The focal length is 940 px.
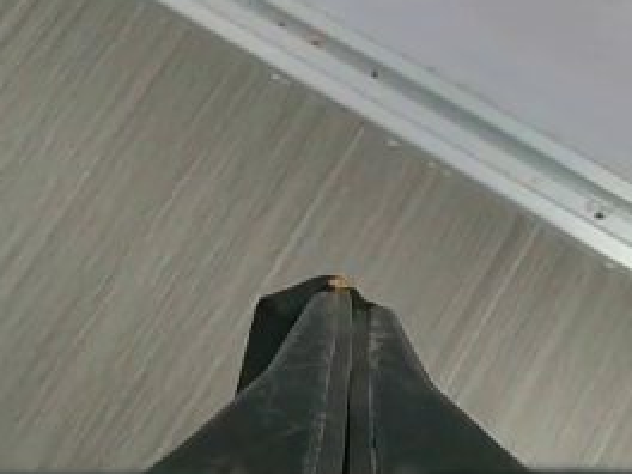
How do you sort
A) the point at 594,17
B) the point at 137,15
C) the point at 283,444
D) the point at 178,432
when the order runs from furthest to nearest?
1. the point at 137,15
2. the point at 178,432
3. the point at 594,17
4. the point at 283,444

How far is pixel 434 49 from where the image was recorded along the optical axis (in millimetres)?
437

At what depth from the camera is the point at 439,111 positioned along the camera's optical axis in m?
0.440

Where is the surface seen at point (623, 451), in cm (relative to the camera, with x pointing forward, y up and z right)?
(38.0, -8.8, 12.7)

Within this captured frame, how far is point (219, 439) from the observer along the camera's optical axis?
9.1 cm

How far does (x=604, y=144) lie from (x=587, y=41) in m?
0.079

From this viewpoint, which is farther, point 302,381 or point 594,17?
point 594,17

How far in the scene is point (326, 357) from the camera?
11.6cm

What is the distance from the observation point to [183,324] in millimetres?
411

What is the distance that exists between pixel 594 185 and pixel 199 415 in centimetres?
20.5

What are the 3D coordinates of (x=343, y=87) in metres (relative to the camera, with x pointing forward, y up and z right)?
(0.442, 0.071, 0.013)

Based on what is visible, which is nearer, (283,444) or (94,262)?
(283,444)

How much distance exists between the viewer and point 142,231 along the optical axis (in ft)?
1.390

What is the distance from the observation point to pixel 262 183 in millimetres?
425

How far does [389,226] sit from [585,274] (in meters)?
0.088

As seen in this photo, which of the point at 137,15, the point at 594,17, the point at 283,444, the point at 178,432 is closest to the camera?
the point at 283,444

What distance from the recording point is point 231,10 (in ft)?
1.509

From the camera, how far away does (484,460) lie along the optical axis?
85 mm

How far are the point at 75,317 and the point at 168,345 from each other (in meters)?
0.044

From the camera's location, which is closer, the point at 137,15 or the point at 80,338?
the point at 80,338

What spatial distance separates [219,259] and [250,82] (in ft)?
0.281

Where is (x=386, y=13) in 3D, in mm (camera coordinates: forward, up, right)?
(435, 105, 33)
